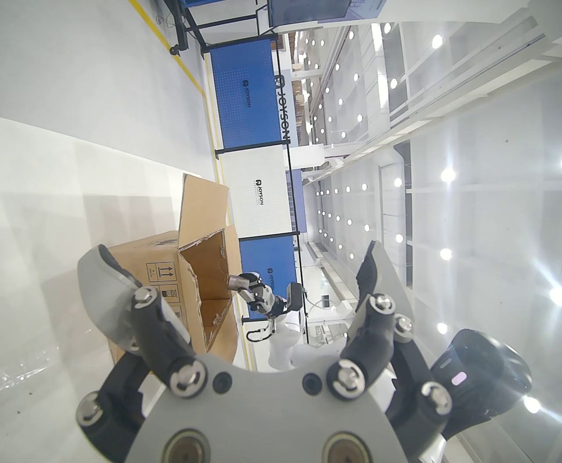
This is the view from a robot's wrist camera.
### If I drew a straight line from the spot at pixel (144, 68) to the box at (154, 262), how long would it be? Answer in a sentence.
I get 1.99 m.

### If I drew a straight line from the spot at pixel (285, 211) to the spot at pixel (426, 16), how long would it be? Answer in a sentence.
I get 3.25 m.

### If I drew a straight line from the spot at pixel (247, 36) to the spot at pixel (211, 160), how long would it be? Answer in a sentence.
I get 1.80 m.

### If I drew a straight line from the spot at pixel (328, 132) to the spot at pixel (436, 147), how long would it be? Answer in a sentence.
I get 3.54 m.

